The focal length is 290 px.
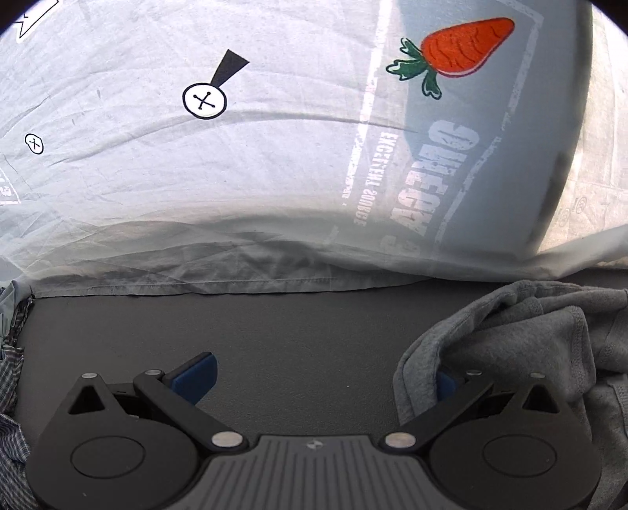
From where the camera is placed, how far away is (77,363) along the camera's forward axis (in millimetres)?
225

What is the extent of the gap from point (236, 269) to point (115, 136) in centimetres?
14.9

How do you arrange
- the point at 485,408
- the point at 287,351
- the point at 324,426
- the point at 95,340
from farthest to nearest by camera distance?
the point at 95,340 > the point at 287,351 > the point at 324,426 > the point at 485,408

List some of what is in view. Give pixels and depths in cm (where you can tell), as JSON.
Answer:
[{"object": "dark table", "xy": [294, 334], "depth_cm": 20.5}, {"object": "grey hoodie", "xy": [522, 334]}]

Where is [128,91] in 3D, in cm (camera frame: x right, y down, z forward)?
(-11.7, -12.2, 12.7)

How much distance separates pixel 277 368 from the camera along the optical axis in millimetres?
191

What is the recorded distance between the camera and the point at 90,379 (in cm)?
7.5

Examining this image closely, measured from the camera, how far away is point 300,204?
21.1cm

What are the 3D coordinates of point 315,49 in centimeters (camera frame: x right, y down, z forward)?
(0.1, -11.7, 11.1)

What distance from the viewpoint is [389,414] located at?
15.8cm

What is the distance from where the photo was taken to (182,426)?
0.209 feet

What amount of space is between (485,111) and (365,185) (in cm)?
9.5

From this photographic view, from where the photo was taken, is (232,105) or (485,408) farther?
(232,105)

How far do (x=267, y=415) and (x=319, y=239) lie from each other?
13.2 cm

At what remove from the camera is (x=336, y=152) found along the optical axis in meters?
0.166

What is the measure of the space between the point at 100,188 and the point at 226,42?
0.587 ft

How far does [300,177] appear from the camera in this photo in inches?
7.41

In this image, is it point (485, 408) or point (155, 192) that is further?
point (155, 192)
